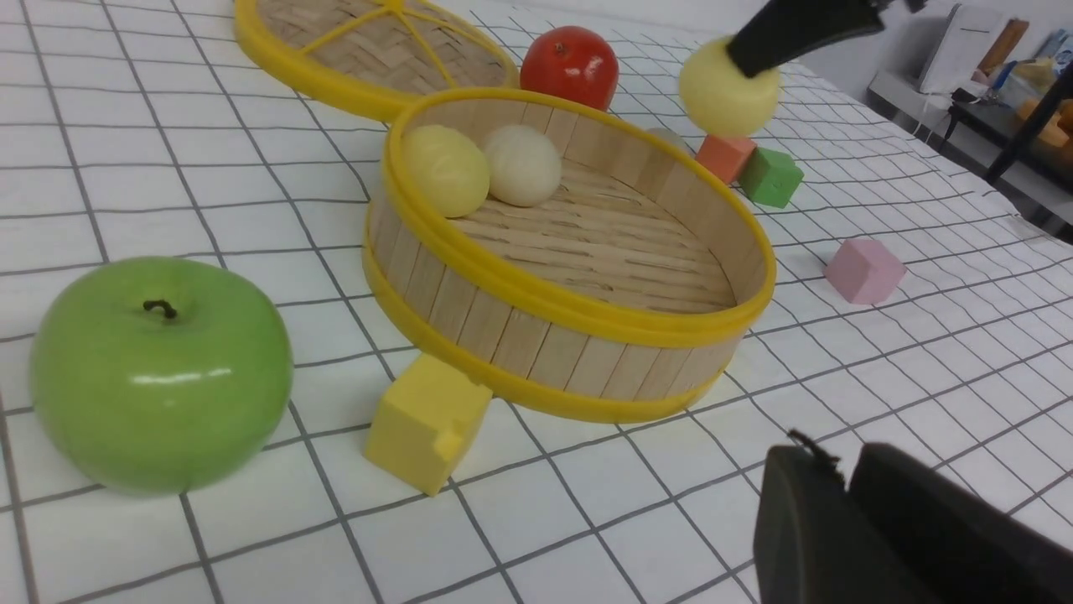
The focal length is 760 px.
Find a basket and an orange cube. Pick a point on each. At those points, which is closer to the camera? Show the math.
Basket: pixel (590, 303), depth ≈ 31.6 cm
Orange cube: pixel (724, 153), depth ≈ 62.0 cm
Comparison: 31.6 < 62.0
Answer: basket
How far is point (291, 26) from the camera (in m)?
0.537
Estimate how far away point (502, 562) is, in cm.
28.7
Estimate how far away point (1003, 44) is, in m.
1.426
